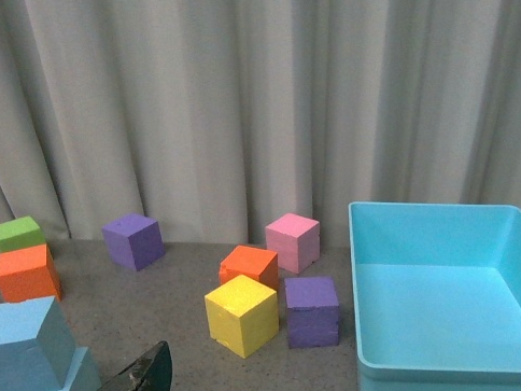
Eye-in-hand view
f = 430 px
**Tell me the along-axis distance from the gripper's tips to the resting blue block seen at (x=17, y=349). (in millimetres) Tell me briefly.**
176 mm.

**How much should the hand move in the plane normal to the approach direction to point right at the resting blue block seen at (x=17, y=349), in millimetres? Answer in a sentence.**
Move 234 mm to the left and 160 mm down.

